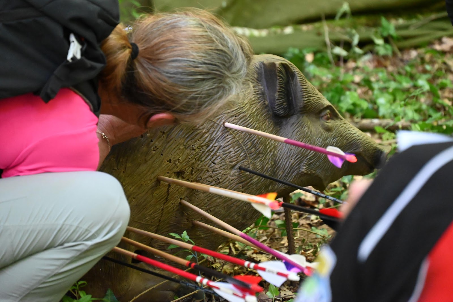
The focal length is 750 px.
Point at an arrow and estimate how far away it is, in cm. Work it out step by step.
Position in the image: (262, 269)
Edge pixels: (128, 227), (299, 278)
Span in pixels = √((299 − 128)² + (278 − 227)²) = 178 px
True span ≈ 47.0 cm
Depth = focal length × true span / span in pixels = 750 × 47.0 / 178 = 198.0 cm
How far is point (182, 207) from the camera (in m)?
2.413
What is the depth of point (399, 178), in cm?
151.3
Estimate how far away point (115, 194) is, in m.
1.899
